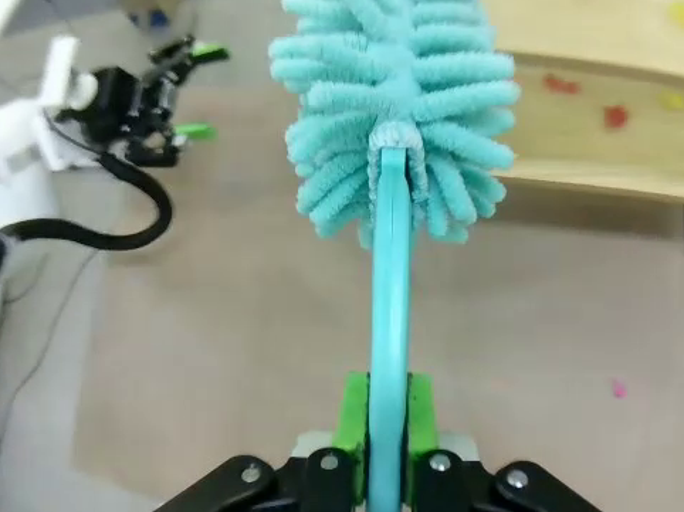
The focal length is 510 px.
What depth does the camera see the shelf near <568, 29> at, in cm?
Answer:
approx. 28.2 centimeters
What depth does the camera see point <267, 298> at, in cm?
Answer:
approx. 63.5 centimeters
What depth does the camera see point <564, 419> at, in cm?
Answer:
approx. 52.6 centimeters
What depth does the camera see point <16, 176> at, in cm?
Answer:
approx. 49.6 centimeters
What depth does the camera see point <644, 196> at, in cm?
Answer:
approx. 42.5 centimeters
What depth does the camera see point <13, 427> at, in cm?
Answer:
approx. 165.5 centimeters
